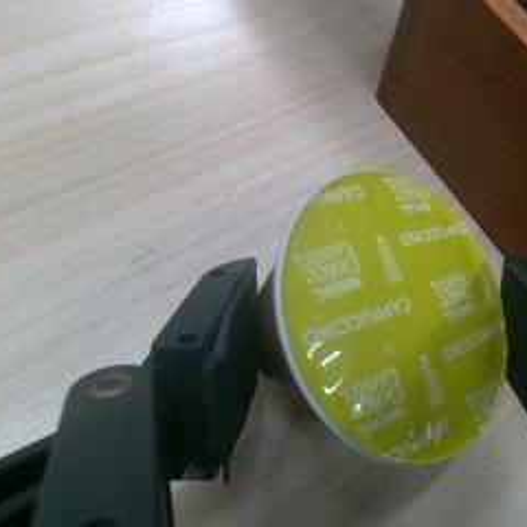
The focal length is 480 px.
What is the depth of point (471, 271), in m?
0.087
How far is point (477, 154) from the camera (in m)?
0.124
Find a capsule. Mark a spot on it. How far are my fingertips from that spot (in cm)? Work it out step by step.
Where the fingertips would meet: at (374, 295), depth ≈ 11.4 cm
Capsule: at (385, 319), depth ≈ 7.7 cm
Forward = object depth - fingertip depth = 7.7 - 11.4 = -3.7 cm
Right of the fingertips ≈ -0.1 cm
Down from the fingertips ≈ 0.2 cm
Distance = √(forward² + right² + down²) = √((-3.7)² + (-0.1)² + 0.2²) = 3.7 cm
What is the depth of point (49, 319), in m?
0.111
